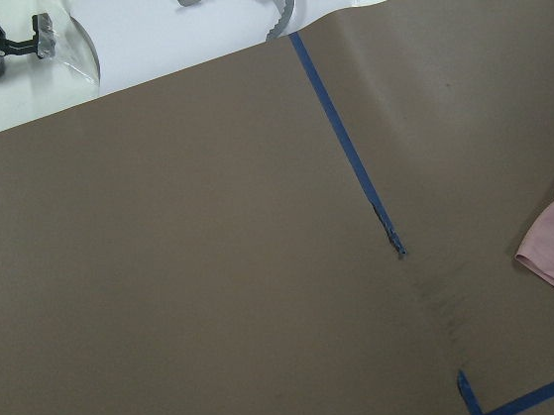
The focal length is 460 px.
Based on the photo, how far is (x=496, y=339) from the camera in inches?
15.27

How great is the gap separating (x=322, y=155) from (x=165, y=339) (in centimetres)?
21.8

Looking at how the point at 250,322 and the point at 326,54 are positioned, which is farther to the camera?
the point at 326,54

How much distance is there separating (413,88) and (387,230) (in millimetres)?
150

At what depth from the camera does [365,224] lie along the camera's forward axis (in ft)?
1.373

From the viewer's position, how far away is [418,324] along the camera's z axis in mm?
392

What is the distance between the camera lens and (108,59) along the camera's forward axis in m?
0.552

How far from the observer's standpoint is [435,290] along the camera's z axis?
40.0cm

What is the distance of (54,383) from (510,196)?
0.433 metres

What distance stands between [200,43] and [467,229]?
14.60 inches

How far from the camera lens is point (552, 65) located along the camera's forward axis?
1.530 feet

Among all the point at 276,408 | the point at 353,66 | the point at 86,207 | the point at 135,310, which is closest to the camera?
the point at 276,408

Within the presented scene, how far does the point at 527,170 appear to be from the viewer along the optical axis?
43.3 centimetres

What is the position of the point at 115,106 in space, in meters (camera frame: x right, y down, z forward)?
(-0.159, -0.100, 0.456)

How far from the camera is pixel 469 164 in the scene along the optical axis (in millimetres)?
435

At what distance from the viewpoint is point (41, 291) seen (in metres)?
0.404

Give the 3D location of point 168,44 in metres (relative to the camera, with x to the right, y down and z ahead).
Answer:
(-0.130, -0.197, 0.558)

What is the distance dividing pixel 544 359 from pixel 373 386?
0.147m

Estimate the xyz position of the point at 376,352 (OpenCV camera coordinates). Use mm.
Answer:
(83, 121, 386)

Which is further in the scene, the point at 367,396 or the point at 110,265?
the point at 110,265

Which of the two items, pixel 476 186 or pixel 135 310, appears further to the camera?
pixel 476 186

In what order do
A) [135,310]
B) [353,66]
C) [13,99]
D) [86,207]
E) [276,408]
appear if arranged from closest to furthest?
1. [276,408]
2. [135,310]
3. [86,207]
4. [353,66]
5. [13,99]

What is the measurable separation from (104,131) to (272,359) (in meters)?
0.266
